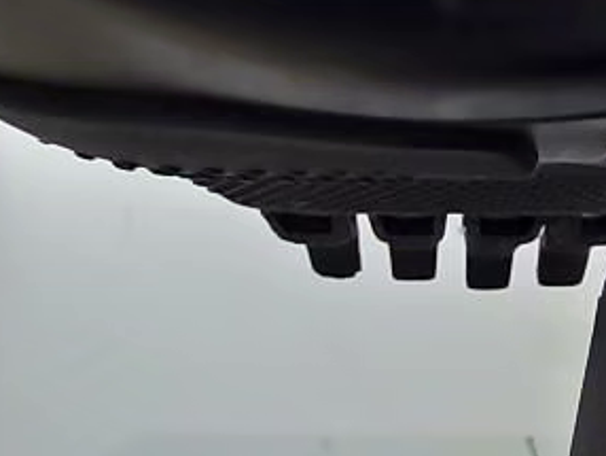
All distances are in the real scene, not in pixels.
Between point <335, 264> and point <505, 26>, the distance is 9 centimetres.
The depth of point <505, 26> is 5 centimetres.
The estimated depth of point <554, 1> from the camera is 5 centimetres.
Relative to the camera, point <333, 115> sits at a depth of 6 centimetres.
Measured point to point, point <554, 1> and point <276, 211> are 6 centimetres apart.
